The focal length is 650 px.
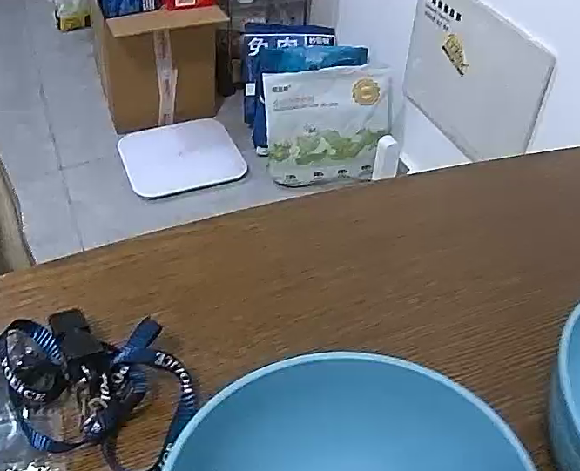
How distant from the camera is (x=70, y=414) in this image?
0.31 m

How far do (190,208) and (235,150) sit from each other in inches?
9.70

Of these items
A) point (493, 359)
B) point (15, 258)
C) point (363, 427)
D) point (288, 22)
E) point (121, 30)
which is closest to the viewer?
point (363, 427)

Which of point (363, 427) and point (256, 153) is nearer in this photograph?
point (363, 427)

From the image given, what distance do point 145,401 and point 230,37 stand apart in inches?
66.74

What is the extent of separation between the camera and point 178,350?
1.157ft

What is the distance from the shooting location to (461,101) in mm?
1342

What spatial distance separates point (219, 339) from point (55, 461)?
115mm

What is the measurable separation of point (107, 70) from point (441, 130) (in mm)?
896

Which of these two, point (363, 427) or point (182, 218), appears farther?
point (182, 218)

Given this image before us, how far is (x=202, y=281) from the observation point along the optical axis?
392mm

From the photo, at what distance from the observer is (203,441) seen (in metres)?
0.24

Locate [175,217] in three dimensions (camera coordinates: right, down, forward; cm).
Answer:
(-27.9, -4.9, 158.1)

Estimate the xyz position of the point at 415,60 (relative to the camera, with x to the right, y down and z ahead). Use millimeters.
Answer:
(287, -414, 1458)

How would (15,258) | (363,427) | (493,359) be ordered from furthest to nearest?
(15,258)
(493,359)
(363,427)

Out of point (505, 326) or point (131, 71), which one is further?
point (131, 71)

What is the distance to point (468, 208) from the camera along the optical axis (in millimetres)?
463

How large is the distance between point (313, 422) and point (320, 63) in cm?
144.5

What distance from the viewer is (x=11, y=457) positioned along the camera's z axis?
0.28m

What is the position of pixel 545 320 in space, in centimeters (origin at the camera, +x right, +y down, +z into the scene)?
(16.1, 4.9, 38.6)

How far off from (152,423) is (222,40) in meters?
1.71

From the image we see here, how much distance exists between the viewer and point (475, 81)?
4.200ft

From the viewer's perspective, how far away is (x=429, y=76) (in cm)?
142.3
